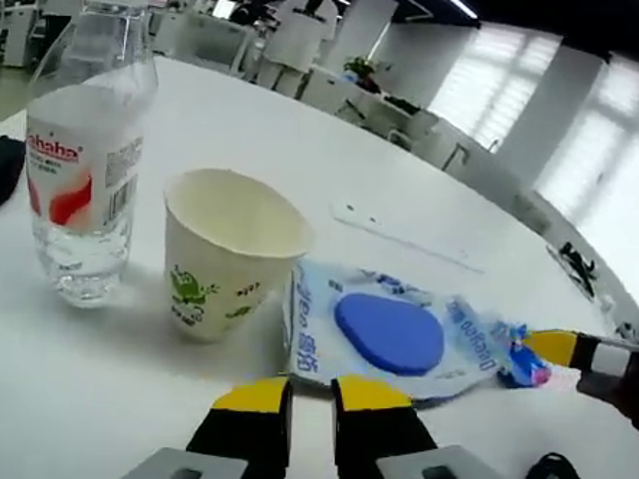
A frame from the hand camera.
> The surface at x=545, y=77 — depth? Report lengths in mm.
Close to 2328 millimeters.
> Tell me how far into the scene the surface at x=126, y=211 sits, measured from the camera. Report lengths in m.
About 0.124 meters.
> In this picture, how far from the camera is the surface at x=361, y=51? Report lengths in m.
Close to 5.129 meters.
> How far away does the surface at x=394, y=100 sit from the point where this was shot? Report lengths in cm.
Maybe 334.4 centimeters.
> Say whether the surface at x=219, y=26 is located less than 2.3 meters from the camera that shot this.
yes
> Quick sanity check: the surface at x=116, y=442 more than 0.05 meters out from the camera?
yes
